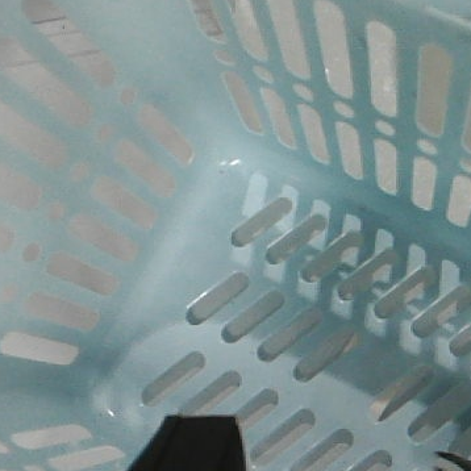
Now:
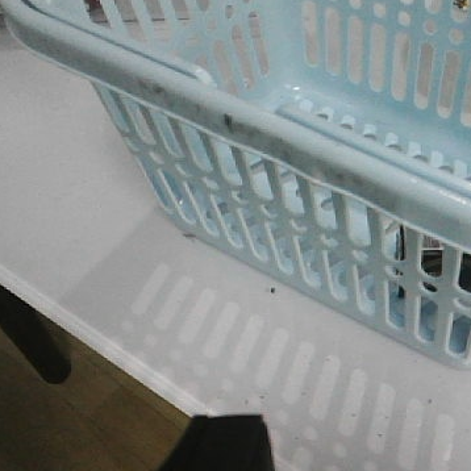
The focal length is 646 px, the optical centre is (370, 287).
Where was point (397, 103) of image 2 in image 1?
[388, 196]
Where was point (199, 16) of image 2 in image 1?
[52, 181]
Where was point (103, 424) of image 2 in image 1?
hidden
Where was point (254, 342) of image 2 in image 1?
out of view
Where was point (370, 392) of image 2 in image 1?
out of view
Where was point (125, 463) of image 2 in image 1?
hidden
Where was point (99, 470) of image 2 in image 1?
hidden
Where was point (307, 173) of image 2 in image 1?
out of view
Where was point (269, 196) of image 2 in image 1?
out of view
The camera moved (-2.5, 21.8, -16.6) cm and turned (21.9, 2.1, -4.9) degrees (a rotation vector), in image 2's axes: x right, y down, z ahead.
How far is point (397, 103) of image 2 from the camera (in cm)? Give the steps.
Match in image 1: (388, 196)
Lens distortion: small
Without the rotation = (388, 196) rotated by (-21.9, -2.1, 4.9) degrees = (361, 447)
Parallax in y = 447 - 103 = 344 px
Pixels from centre = 447 - 287 = 160 px
Depth = (focal length * move down - pixels from centre * move ahead) / parallax = (646 * 21.8 - 160 * (-16.6)) / 344 = (14082.8 - (-2656)) / 344 = 16738.8 / 344 = 48.7 cm
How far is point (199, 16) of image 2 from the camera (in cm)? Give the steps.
Match in image 1: (52, 181)
Lens distortion: small
Without the rotation = (52, 181) rotated by (-21.9, -2.1, 4.9) degrees = (21, 402)
Parallax in y = 402 - 16 = 386 px
Pixels from centre = 402 - 287 = 115 px
Depth = (focal length * move down - pixels from centre * move ahead) / parallax = (646 * 21.8 - 115 * (-16.6)) / 386 = (14082.8 - (-1909)) / 386 = 15991.8 / 386 = 41.4 cm
